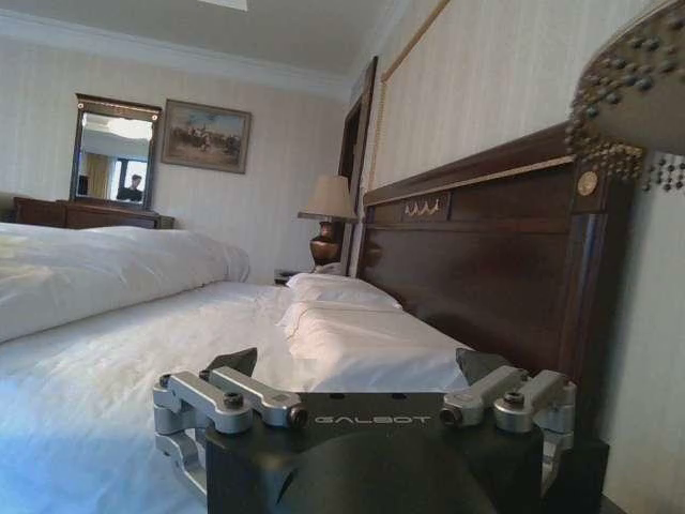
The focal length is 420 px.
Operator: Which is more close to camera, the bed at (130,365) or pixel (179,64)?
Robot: the bed at (130,365)
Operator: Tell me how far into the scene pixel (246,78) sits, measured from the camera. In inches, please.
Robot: roughly 159.8 in
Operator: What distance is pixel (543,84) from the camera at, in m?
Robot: roughly 1.026 m
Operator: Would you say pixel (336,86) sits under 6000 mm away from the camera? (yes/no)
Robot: yes
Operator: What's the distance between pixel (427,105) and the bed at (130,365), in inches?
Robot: roughly 62.0 in
